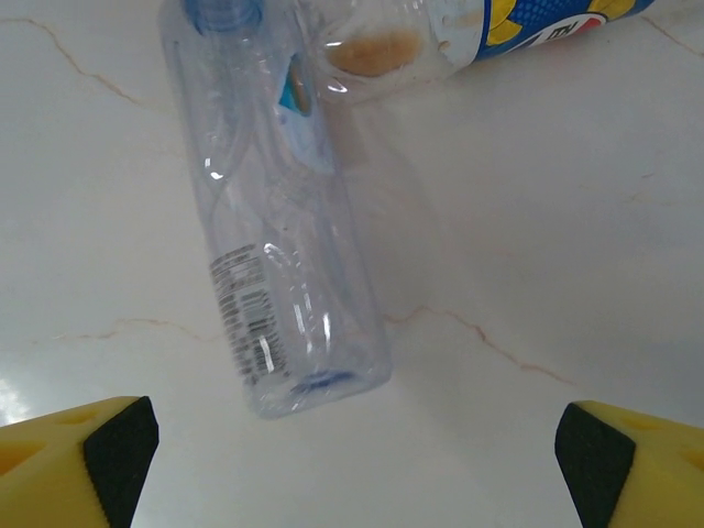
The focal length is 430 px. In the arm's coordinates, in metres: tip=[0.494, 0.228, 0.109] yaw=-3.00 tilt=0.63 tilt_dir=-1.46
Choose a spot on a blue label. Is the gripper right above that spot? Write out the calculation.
Blue label: pixel (484, 26)
Spot straight below the gripper: (350, 384)
Gap right in the image ≈ 0.049 m
Gap up in the image ≈ 0.129 m
Image right, in the arm's axes = (cos(yaw), sin(yaw)) = (cos(-3.00), sin(-3.00)) = (-0.990, -0.141)
Image up, in the arm's axes = (-sin(yaw), cos(yaw)) = (0.141, -0.990)
Move = gap right * image right + gap up * image up = 0.049 * (-0.990, -0.141) + 0.129 * (0.141, -0.990) = (-0.030, -0.135) m
New position = tip + move = (0.494, 0.228) + (-0.030, -0.135) = (0.464, 0.093) m
Length of the move = sqrt((-0.030)^2 + (-0.135)^2) = 0.138 m
Lined up (within 0.02 m)? 0.138 >= 0.02, so no
